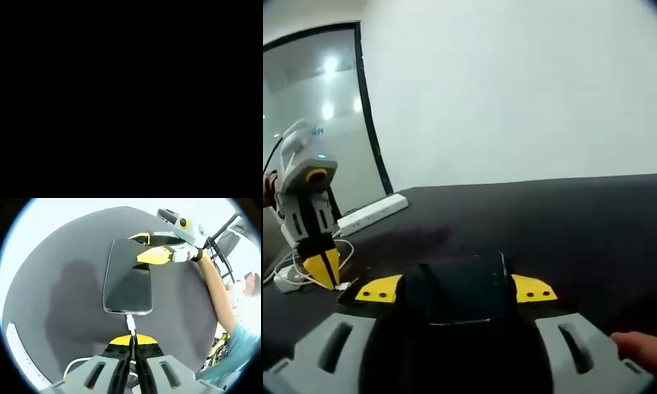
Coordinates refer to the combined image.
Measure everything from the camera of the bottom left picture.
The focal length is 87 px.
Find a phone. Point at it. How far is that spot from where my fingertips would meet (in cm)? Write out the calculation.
Where the fingertips would meet: pixel (130, 330), depth: about 12.4 cm
Phone: pixel (127, 279), depth: about 14.4 cm
Forward = object depth - fingertip depth = 14.4 - 12.4 = 2.0 cm
Right of the fingertips: about -0.5 cm
Down from the fingertips: about -7.9 cm
Total distance = sqrt(forward^2 + right^2 + down^2) = sqrt(2.0^2 + (-0.5)^2 + (-7.9)^2) = 8.2 cm
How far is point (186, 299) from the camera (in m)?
0.172
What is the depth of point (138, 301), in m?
0.137
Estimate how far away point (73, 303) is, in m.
0.115
